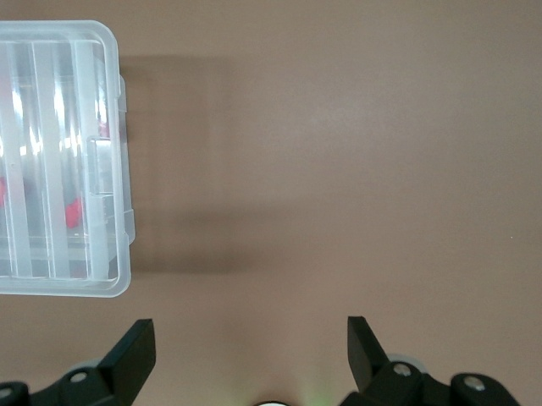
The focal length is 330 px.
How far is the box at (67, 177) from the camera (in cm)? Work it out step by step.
Real size ≈ 39.2 cm
Edge pixels: (67, 21), (67, 295)
Size in the image = 295 − 21 = 274 px
Distance = focal length × real size ÷ size in the image = 330 × 39.2 ÷ 274 = 47.2 cm
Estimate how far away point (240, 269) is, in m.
0.655
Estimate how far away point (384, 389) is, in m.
0.095
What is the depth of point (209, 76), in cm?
60.8
